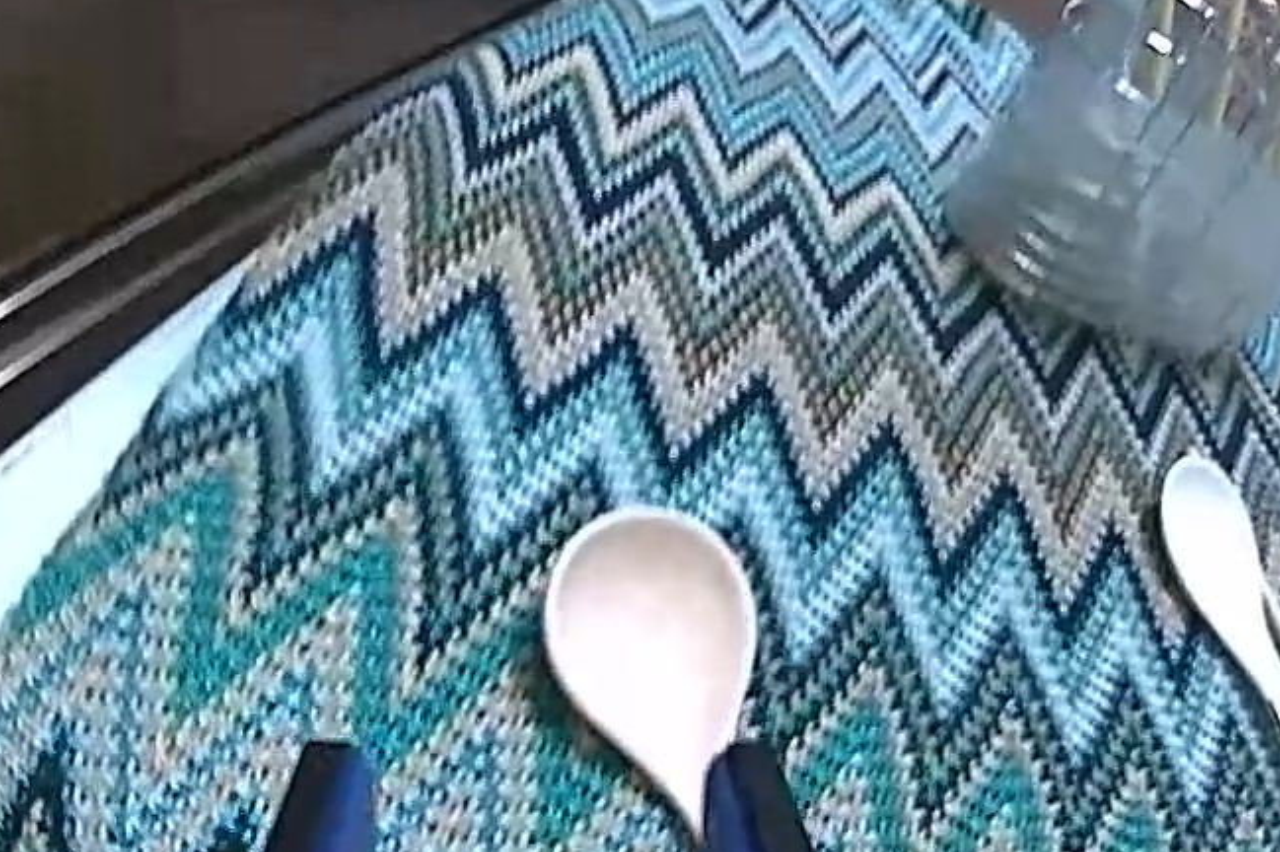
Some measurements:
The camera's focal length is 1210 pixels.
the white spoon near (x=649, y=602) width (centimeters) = 5
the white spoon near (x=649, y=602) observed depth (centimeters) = 26
